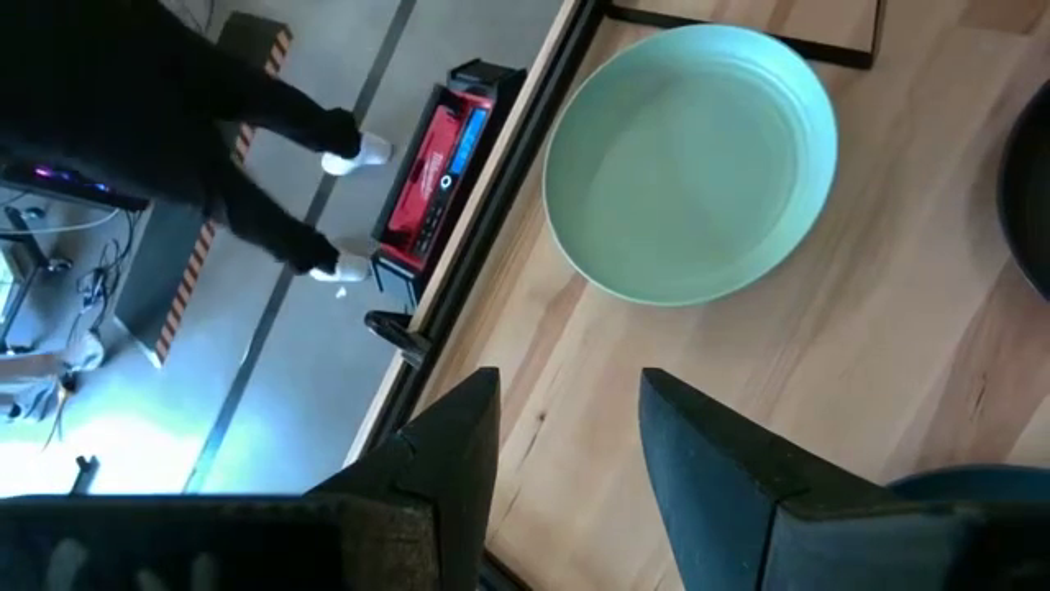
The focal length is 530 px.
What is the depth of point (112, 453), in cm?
236.9
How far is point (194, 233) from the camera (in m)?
2.28
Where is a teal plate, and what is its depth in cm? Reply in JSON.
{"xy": [694, 148], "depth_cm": 39.0}
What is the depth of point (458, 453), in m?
0.07
